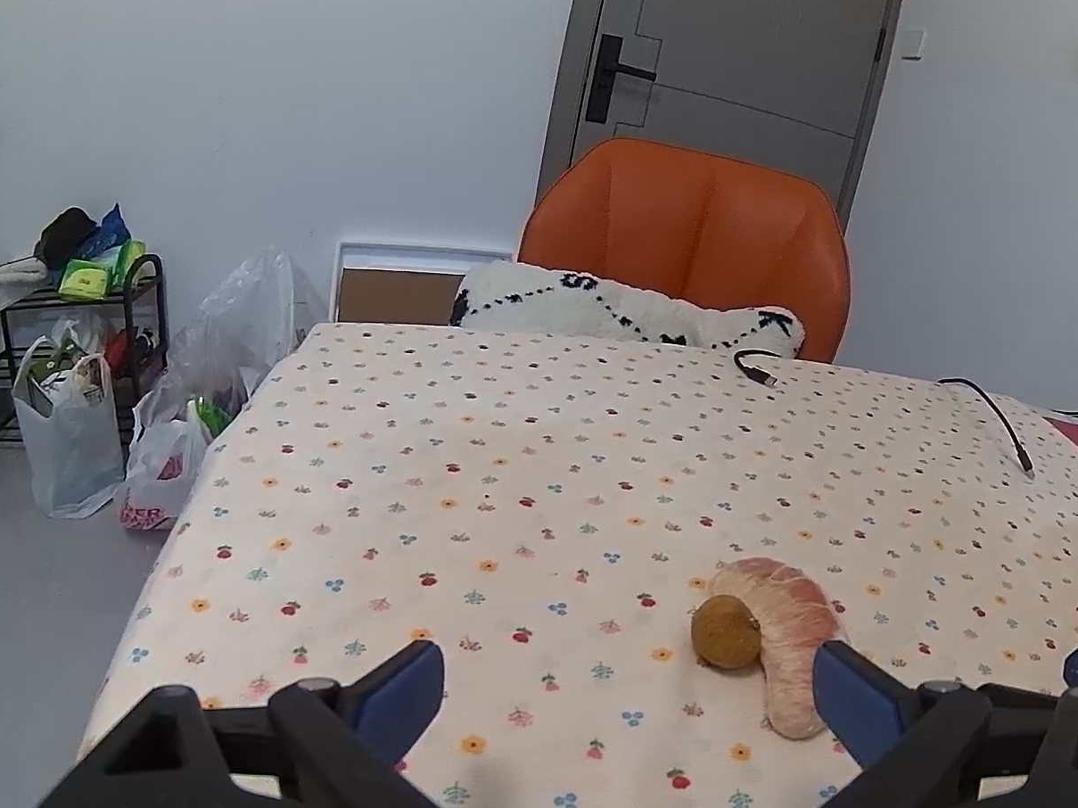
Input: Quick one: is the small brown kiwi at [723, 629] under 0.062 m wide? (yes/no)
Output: yes
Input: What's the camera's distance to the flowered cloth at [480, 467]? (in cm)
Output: ~33.4 cm
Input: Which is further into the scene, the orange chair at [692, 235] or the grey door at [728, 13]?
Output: the grey door
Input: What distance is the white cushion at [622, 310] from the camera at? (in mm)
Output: ~870 mm
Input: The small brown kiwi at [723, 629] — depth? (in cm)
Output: ~23.9 cm
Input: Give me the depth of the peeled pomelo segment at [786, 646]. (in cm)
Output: ~24.5 cm
